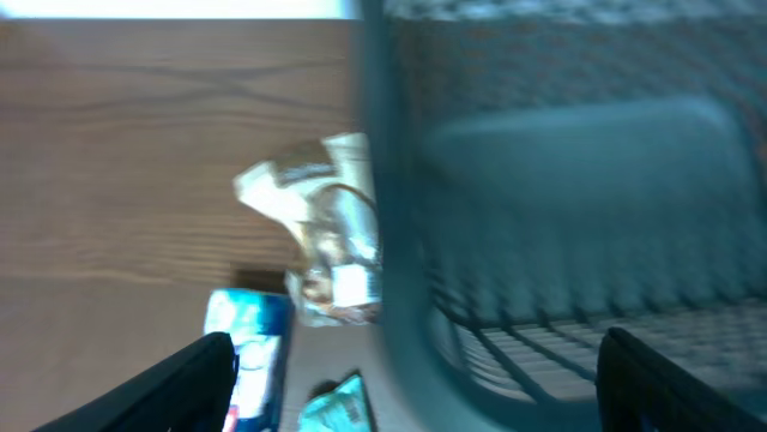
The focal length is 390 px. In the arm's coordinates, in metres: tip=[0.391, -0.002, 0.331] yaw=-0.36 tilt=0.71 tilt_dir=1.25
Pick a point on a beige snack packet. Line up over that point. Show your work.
Beige snack packet: at (307, 187)
Where the gripper would land: (393, 325)
Gap right in the picture ≈ -0.093 m
Gap up in the picture ≈ 0.140 m
Picture right, in the arm's axes = (cos(yaw), sin(yaw)) = (cos(-0.36), sin(-0.36)) = (0.936, -0.352)
Picture up, in the arm's axes = (-sin(yaw), cos(yaw)) = (0.352, 0.936)
Move = gap right × picture right + gap up × picture up = -0.093 × (0.936, -0.352) + 0.140 × (0.352, 0.936) = (-0.038, 0.164) m
New position = tip + move = (0.391, -0.002) + (-0.038, 0.164) = (0.353, 0.162) m
Length of the move = √((-0.038)² + 0.164²) = 0.168 m
Lined up before moving (within 0.02 m)? 0.168 ≥ 0.02, so no
